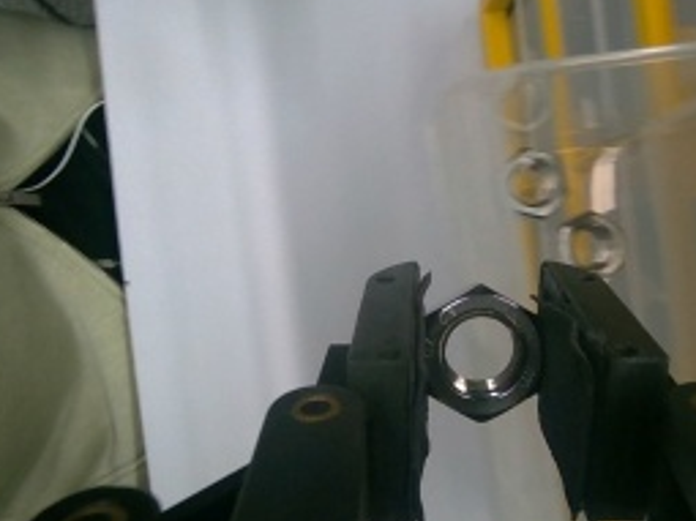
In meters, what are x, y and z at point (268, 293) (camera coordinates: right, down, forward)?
(-0.051, 0.022, 0.408)

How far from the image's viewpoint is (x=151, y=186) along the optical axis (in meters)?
0.411

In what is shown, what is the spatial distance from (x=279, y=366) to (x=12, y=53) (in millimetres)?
313

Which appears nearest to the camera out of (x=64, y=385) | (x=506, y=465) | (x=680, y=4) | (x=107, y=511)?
(x=107, y=511)

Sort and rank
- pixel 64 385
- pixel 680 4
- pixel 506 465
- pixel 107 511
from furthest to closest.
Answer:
pixel 64 385 → pixel 506 465 → pixel 680 4 → pixel 107 511

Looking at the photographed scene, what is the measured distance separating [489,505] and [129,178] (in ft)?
1.082

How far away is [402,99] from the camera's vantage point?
0.410m

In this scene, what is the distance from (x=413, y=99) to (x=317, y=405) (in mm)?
364

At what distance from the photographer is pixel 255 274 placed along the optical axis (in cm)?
40.9

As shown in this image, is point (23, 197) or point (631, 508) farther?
point (23, 197)

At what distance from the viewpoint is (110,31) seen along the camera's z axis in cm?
41.3

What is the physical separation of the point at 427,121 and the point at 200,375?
9.04 inches

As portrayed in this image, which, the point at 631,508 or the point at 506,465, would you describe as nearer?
the point at 631,508

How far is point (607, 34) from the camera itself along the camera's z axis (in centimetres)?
21.5

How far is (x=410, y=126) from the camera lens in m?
0.410

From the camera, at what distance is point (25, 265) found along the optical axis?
1.356 ft

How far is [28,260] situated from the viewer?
41.4cm

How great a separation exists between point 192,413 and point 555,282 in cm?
35.2

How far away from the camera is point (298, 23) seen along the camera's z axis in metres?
0.412

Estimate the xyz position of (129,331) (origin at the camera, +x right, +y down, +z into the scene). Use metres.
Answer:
(-0.141, 0.047, 0.410)

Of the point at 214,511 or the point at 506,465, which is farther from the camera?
the point at 506,465

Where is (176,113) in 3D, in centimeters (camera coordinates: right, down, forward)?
(-11.2, -9.7, 41.2)

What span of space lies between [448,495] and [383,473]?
1.175ft
